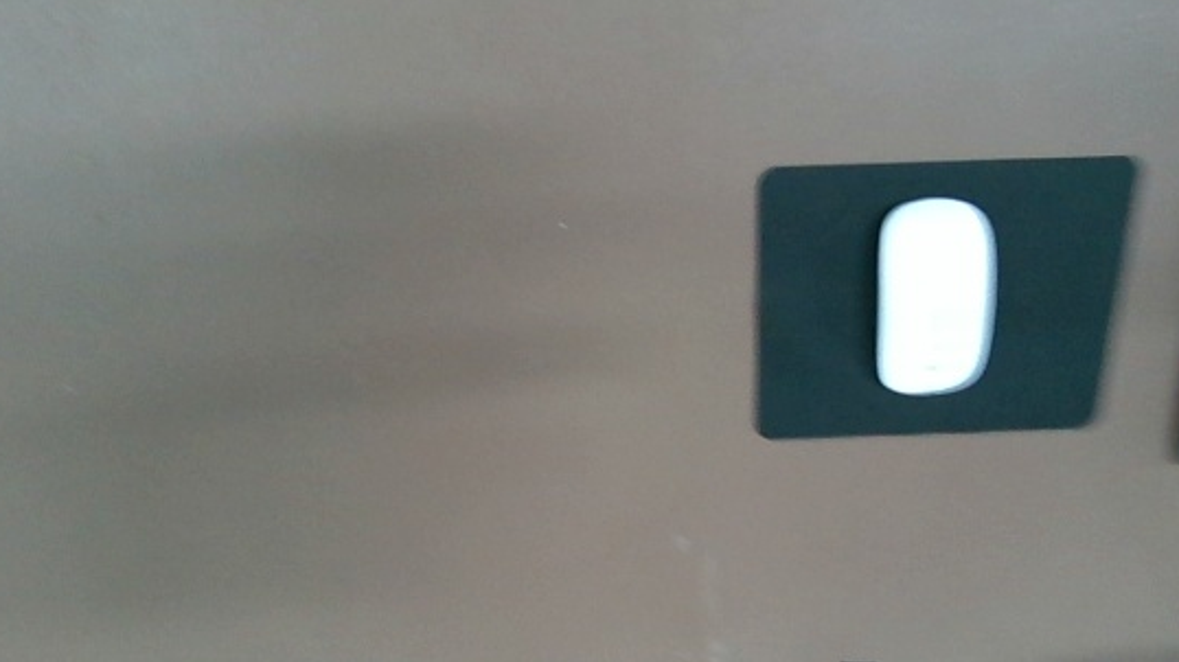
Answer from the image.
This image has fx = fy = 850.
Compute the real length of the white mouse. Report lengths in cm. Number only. 11.0
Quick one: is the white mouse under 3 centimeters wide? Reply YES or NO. NO
